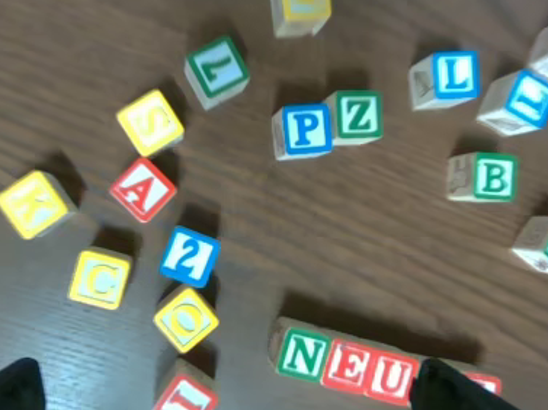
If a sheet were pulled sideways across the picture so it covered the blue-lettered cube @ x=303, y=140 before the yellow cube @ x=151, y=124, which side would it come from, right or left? right
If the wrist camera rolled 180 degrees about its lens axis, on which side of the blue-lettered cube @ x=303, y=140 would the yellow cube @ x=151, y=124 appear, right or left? right
